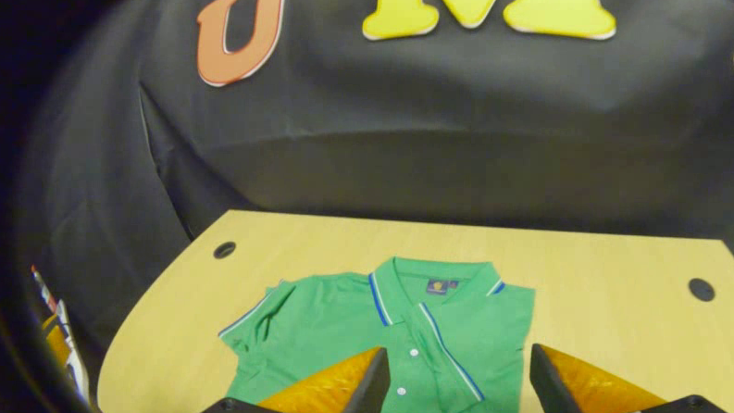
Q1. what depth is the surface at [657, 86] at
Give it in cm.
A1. Estimated at 23.2cm.

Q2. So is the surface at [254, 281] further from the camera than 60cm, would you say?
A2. No.

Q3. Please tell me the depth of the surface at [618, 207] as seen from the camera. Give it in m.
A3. 0.357m.

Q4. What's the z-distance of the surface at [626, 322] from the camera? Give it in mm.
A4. Depth: 225mm.

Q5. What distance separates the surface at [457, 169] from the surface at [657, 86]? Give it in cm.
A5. approx 35.3cm

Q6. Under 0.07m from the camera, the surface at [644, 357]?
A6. No.

